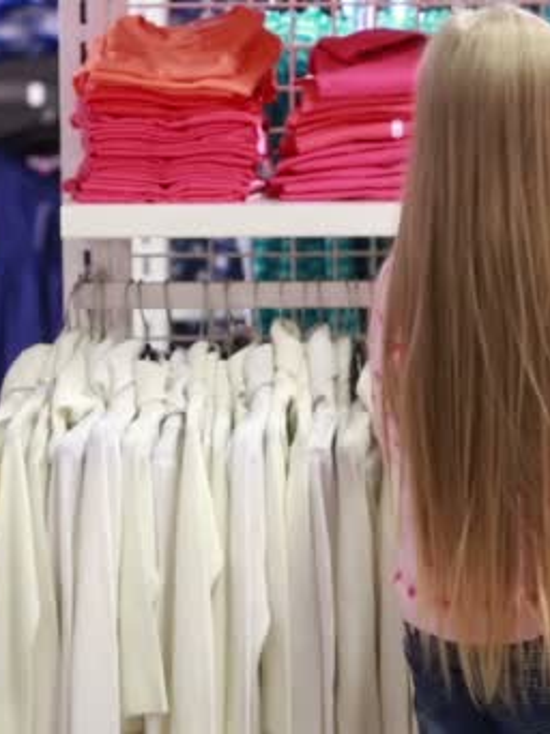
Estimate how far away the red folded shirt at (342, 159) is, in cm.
292.2
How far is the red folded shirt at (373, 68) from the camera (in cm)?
297.7
